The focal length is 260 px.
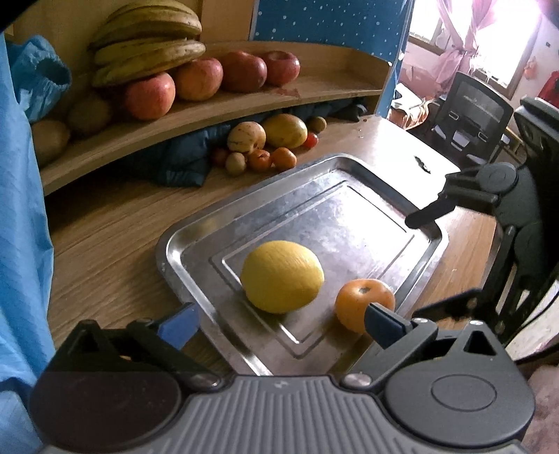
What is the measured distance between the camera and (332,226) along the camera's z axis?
282 mm

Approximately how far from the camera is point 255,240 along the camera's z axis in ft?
0.827

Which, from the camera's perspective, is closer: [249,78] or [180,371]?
[180,371]

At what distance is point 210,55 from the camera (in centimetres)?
29.5

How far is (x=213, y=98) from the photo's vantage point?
0.303 m

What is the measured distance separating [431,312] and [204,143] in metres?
0.290

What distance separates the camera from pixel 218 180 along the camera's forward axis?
302 mm

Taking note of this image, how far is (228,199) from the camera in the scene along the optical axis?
0.261 metres

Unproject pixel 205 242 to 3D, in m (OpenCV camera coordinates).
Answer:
(-0.072, 0.001, 0.240)

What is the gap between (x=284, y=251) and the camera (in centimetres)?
18.7

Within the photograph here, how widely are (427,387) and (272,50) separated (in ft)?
1.571

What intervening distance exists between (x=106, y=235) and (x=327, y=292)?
0.755 feet

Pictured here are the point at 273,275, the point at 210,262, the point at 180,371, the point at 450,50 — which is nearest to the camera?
the point at 180,371

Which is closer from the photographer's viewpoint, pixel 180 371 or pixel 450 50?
pixel 180 371

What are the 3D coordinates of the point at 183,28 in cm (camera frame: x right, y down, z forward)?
(-11.2, -24.3, 20.6)

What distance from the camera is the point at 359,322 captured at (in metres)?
0.184

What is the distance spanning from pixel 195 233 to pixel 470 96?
1.820 metres
